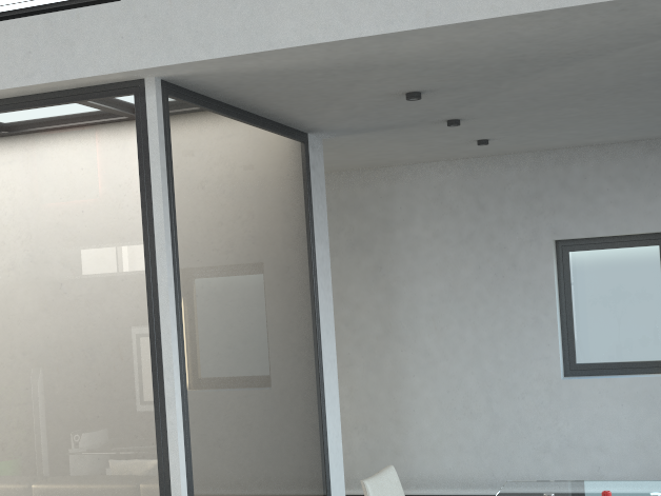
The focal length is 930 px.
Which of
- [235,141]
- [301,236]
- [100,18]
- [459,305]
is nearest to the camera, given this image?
[100,18]

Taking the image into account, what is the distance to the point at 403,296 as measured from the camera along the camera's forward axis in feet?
25.1

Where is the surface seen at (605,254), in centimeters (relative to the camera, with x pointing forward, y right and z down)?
(729, 219, 5)

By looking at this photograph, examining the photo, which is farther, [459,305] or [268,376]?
[459,305]

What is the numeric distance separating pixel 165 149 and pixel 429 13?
1.35m

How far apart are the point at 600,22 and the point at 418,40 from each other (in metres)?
0.72

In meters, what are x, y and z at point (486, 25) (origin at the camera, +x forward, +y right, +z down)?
(3.61, 0.61, -0.86)

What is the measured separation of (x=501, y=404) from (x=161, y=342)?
3918 mm

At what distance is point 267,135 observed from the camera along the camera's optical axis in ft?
17.4

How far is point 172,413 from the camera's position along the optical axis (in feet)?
13.5

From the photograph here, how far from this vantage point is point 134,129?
421 cm

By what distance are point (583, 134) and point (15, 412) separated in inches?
164

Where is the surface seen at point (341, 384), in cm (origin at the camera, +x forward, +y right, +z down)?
(782, 9, 115)

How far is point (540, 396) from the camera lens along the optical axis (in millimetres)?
7237

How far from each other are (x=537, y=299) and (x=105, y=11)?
4327 millimetres

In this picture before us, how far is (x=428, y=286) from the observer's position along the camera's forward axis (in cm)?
757

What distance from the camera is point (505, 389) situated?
7.33m

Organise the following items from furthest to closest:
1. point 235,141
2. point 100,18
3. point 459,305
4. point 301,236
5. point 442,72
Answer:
1. point 459,305
2. point 301,236
3. point 235,141
4. point 442,72
5. point 100,18

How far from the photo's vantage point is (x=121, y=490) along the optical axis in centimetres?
420

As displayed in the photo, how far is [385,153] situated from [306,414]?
7.41ft

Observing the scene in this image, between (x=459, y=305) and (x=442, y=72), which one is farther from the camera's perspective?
(x=459, y=305)

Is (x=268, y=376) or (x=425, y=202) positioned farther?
(x=425, y=202)

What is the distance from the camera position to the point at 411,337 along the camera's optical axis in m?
7.62
